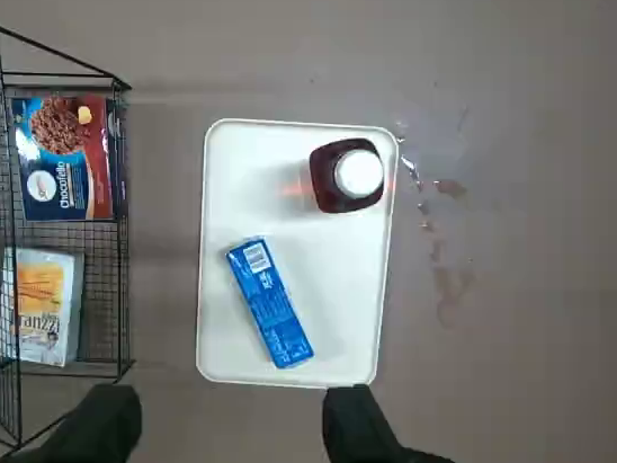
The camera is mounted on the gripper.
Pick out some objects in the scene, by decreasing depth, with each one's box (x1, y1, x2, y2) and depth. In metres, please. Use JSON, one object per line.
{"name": "white tray", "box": [196, 119, 399, 388], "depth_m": 0.610}
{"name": "blue snack package", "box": [226, 239, 314, 368], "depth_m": 0.565}
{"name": "blue snack package", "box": [11, 95, 116, 221], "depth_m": 0.550}
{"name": "brown bottle", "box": [310, 139, 384, 213], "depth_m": 0.366}

